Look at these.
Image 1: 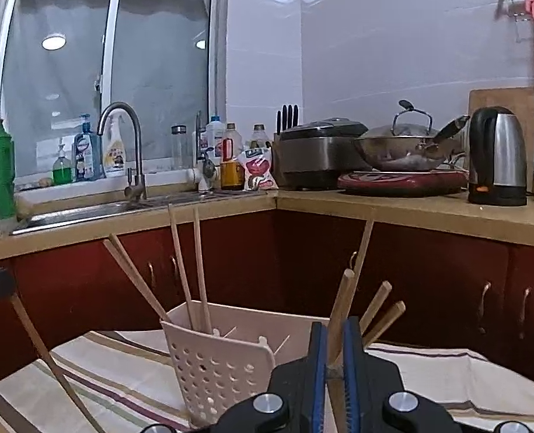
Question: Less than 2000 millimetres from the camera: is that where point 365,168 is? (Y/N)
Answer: Y

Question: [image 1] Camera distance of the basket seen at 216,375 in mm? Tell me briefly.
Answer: Somewhere near 317 millimetres.

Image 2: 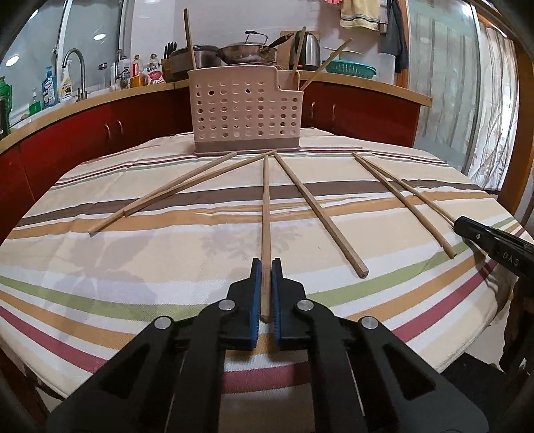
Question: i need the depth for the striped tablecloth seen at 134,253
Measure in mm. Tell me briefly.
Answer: 138 millimetres or so.

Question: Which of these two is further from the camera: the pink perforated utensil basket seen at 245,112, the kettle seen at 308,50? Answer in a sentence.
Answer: The kettle is further away.

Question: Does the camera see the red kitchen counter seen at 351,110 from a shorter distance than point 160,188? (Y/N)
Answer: N

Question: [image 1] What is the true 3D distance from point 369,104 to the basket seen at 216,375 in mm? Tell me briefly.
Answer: Estimated: 1378 millimetres.

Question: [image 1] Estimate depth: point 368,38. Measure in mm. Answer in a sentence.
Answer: Its depth is about 1395 millimetres.

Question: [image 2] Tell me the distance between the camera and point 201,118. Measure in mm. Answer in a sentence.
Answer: I'd say 289 millimetres.

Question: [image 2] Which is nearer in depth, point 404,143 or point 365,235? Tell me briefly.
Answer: Looks like point 365,235.

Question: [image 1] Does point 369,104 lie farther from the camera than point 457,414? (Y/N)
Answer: Y

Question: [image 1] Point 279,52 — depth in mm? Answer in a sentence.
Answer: Its depth is about 1721 millimetres.

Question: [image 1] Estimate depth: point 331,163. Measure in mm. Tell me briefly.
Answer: Maybe 1144 millimetres.

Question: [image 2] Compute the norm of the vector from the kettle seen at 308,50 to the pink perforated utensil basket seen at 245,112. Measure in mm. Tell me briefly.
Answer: ~711 millimetres

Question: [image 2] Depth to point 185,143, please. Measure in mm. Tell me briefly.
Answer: 392 millimetres from the camera.

